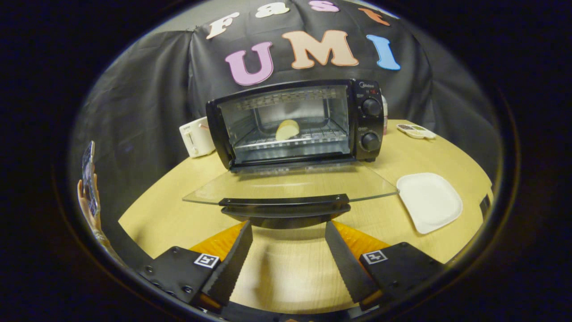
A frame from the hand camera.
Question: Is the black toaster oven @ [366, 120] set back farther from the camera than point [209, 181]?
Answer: no

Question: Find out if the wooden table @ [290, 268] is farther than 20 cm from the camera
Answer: no

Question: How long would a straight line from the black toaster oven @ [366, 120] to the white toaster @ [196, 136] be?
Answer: About 56.5 cm apart.

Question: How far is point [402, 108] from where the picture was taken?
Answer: Depth: 58.0 cm.

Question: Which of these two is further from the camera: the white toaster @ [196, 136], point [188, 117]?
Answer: Point [188, 117].

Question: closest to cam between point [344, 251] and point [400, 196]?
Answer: I'd say point [344, 251].

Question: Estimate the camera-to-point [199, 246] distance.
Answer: Estimated at 8.0 cm.

